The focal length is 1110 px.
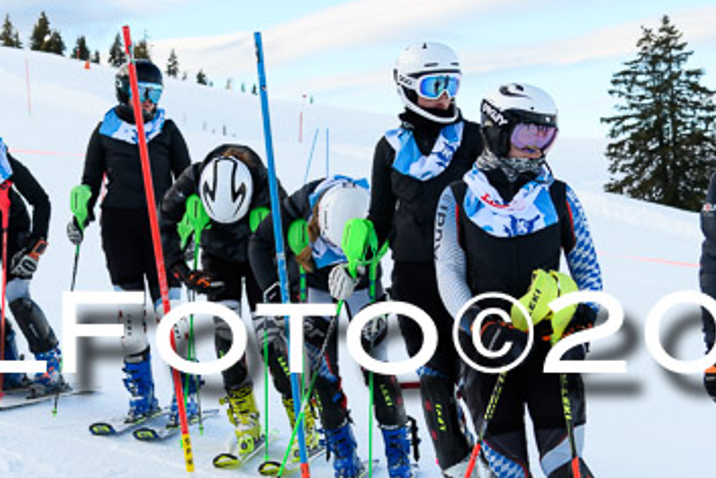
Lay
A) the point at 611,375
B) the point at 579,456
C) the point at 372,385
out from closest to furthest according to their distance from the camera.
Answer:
the point at 579,456, the point at 372,385, the point at 611,375

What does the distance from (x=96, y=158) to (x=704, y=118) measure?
122 feet

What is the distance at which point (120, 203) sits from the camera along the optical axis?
677cm

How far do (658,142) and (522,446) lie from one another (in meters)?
38.2

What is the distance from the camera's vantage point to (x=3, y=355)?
24.2 ft

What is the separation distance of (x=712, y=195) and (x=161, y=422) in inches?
153

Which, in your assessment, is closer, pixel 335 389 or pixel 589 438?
pixel 335 389

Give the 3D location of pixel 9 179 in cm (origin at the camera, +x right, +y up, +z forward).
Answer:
(-226, 39, 709)

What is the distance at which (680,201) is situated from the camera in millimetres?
40045

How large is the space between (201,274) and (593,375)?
15.7ft

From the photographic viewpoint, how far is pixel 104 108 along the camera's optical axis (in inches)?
1016

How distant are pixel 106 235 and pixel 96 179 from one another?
1.18ft

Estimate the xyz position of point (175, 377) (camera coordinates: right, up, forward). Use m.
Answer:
(-1.04, -0.79, 6.24)

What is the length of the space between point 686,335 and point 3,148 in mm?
6712

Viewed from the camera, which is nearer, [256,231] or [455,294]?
[455,294]

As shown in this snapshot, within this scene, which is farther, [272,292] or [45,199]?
[45,199]

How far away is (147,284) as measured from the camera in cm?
698

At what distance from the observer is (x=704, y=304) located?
13.7 ft

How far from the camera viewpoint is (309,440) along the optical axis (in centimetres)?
645

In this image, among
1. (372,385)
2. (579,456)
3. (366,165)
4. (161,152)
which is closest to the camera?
(579,456)

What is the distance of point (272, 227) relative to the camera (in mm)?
5741

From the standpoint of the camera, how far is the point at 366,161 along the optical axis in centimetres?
2258

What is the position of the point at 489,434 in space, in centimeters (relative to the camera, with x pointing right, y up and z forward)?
(51, -75, 426)
